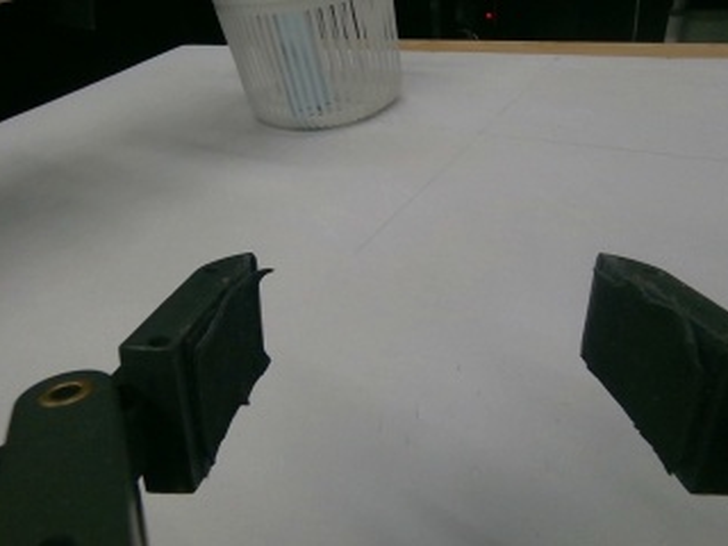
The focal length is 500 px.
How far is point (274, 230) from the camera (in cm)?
26.4
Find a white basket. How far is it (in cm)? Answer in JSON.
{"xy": [312, 46], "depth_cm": 32.2}
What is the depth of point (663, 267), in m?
0.200
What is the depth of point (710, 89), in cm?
31.2
